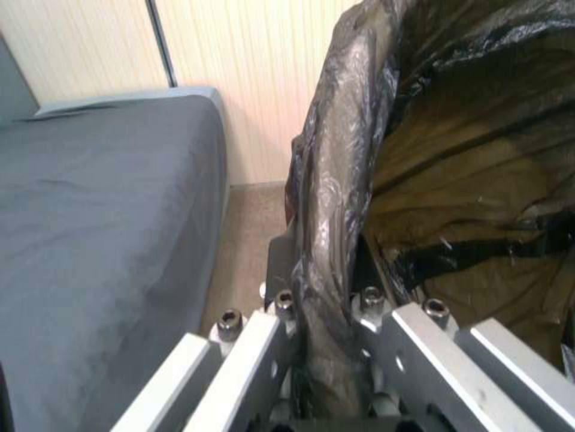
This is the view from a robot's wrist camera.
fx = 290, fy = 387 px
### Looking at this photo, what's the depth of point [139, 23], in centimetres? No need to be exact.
Depth: 76 cm.

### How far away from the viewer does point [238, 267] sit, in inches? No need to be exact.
About 31 in from the camera.

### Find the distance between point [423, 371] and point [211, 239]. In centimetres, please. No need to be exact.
Estimated: 59 cm.

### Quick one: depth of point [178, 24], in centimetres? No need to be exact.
Its depth is about 76 cm.

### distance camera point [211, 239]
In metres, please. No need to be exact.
The camera is 0.63 m from point [211, 239].

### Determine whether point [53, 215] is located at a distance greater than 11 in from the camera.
yes

